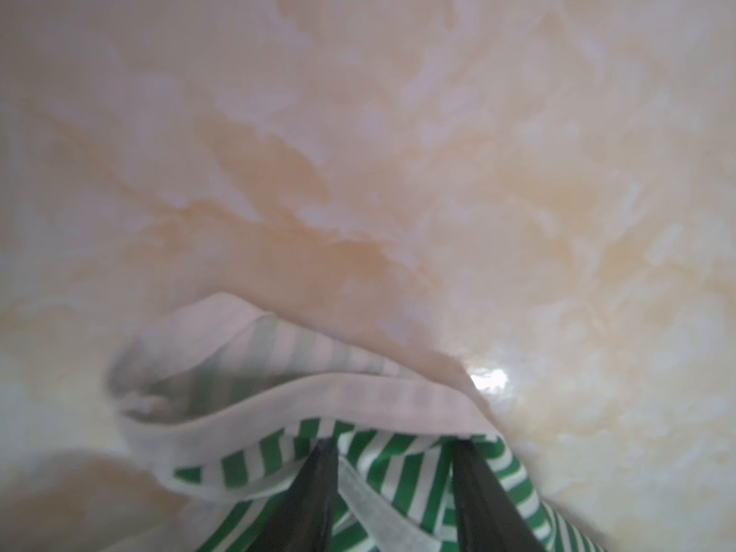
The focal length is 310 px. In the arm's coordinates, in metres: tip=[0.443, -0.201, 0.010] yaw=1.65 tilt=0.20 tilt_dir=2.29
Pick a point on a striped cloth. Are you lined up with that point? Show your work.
Striped cloth: pixel (231, 385)
Where the gripper would land: (393, 453)
Error right in the picture ≈ -0.041 m
Error up in the picture ≈ 0.029 m
Picture right, in the arm's axes = (cos(yaw), sin(yaw)) = (cos(1.65), sin(1.65)) = (-0.079, 0.997)
Picture up, in the arm's axes = (-sin(yaw), cos(yaw)) = (-0.997, -0.079)
Move = error right · picture right + error up · picture up = -0.041 · (-0.079, 0.997) + 0.029 · (-0.997, -0.079) = (-0.026, -0.043) m
Target = tip + move = (0.443, -0.201) + (-0.026, -0.043) = (0.417, -0.244) m
Length of the move = √((-0.026)² + (-0.043)²) = 0.050 m
Lined up (within 0.02 m)? 0.050 ≥ 0.02, so no
